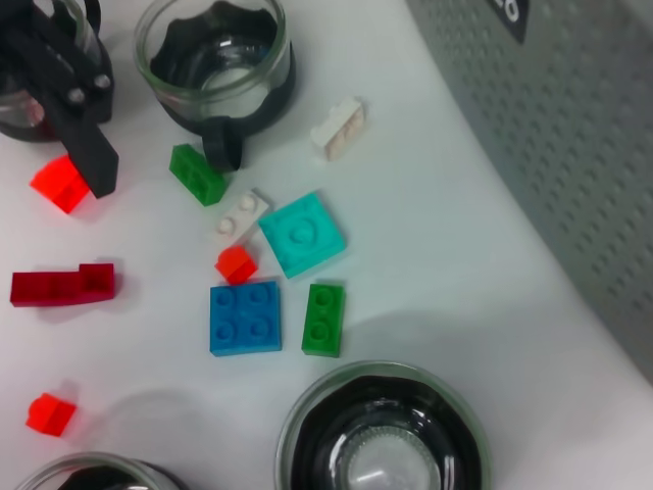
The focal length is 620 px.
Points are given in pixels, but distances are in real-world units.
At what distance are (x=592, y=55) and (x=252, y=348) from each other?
0.178m

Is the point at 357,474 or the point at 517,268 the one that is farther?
the point at 517,268

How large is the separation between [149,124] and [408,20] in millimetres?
155

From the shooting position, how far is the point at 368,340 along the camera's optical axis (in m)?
0.279

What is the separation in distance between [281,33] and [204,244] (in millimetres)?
108

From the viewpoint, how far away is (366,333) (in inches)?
11.05

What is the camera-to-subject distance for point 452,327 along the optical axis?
0.276 metres

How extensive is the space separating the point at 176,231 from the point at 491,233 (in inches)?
6.14

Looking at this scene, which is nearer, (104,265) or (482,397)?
(482,397)

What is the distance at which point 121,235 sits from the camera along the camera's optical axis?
0.318 metres

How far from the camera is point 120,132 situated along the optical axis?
343mm

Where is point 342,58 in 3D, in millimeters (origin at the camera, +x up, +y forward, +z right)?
(105, 343, 5)

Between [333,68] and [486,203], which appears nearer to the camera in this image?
[486,203]

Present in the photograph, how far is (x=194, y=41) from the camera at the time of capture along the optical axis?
33.0cm

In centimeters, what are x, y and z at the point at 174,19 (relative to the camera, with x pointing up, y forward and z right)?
(11.7, 31.9, -8.1)

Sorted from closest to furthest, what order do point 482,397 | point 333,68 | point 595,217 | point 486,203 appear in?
1. point 595,217
2. point 482,397
3. point 486,203
4. point 333,68

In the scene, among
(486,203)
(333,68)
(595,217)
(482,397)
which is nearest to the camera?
(595,217)

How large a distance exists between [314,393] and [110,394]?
105 mm

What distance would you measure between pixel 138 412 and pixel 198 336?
4.2 cm

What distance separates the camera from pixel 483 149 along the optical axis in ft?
0.970

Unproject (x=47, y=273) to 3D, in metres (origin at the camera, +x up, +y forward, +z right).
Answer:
(-0.012, 0.301, -0.138)

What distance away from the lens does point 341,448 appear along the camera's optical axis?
0.791ft

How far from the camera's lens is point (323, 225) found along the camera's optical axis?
0.294m
